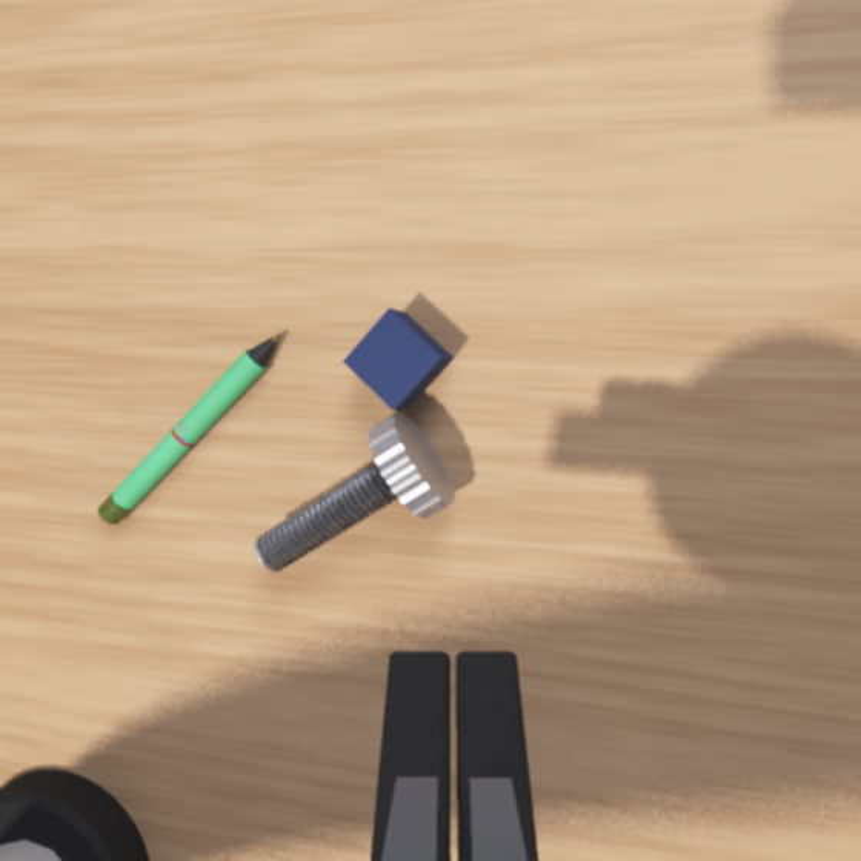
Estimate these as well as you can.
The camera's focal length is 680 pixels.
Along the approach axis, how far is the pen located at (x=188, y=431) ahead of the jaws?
5.9 in.
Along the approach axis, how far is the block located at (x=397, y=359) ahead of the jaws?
5.3 in.
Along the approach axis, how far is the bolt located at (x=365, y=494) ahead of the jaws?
4.6 in.
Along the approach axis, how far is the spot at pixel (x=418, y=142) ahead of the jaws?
7.5 in.
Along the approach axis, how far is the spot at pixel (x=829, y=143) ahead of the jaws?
6.4 in.
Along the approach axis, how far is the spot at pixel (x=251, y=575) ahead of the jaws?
5.1 in.
